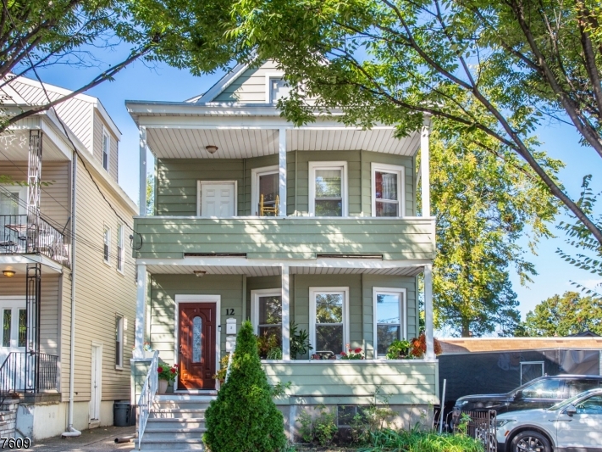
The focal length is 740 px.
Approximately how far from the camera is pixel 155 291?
1840cm

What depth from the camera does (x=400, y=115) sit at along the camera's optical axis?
1120 cm

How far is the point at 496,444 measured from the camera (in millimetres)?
12645

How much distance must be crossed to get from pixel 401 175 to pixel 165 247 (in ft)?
20.8

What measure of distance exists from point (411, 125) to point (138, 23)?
16.6ft

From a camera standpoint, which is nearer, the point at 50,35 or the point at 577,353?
the point at 50,35

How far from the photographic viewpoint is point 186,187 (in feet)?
62.7

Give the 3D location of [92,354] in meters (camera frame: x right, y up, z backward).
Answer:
(-6.05, -3.71, -21.57)

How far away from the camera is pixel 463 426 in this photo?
13697mm

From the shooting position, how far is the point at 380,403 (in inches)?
619

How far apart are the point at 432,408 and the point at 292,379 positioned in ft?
10.1

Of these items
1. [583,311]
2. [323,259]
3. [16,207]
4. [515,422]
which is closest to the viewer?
[515,422]

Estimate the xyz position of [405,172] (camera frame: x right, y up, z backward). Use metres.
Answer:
(2.70, 1.37, -18.98)

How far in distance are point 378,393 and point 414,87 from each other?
23.0ft

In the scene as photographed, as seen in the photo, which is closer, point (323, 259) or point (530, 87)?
point (530, 87)

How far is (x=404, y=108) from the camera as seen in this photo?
435 inches

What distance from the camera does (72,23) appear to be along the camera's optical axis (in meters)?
12.4

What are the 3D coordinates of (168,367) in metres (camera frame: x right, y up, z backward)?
(-3.02, -3.21, -16.81)

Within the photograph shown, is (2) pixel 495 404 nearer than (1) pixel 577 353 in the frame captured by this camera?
Yes

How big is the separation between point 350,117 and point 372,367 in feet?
21.1

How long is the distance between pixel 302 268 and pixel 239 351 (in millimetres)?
5234

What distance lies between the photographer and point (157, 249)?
16.4 m

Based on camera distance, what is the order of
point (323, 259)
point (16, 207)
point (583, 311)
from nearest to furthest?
1. point (323, 259)
2. point (16, 207)
3. point (583, 311)
